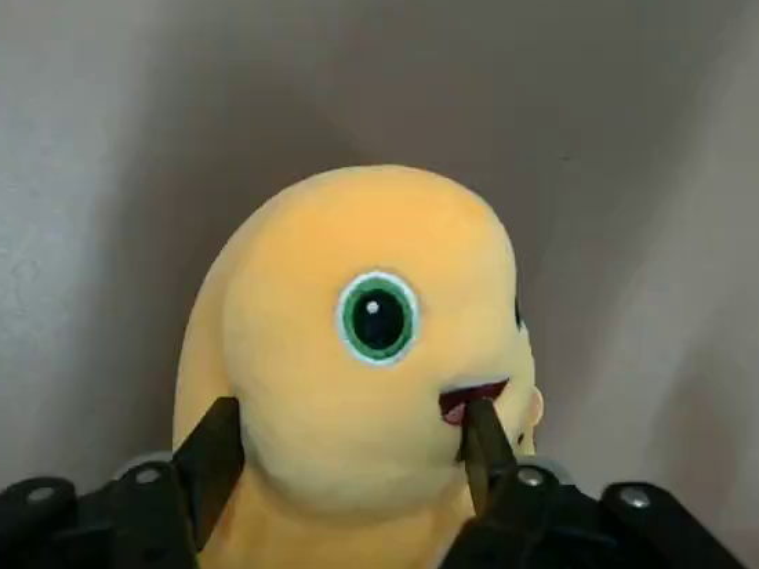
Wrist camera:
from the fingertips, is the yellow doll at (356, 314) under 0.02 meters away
no
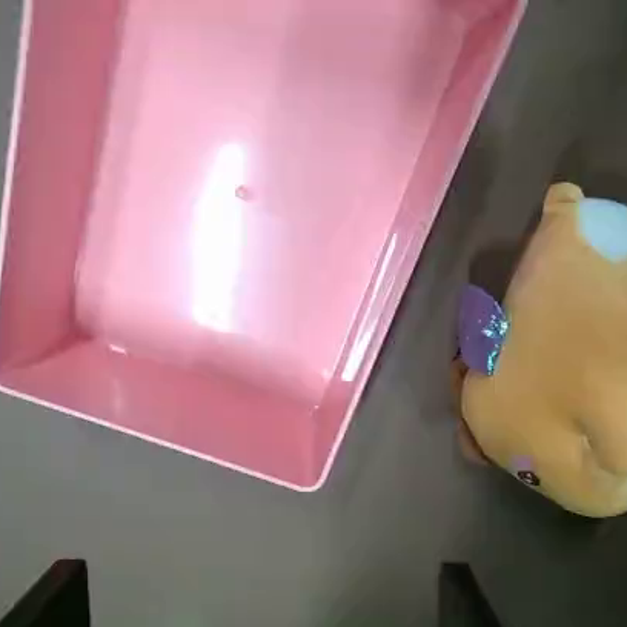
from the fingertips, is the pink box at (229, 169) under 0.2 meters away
no
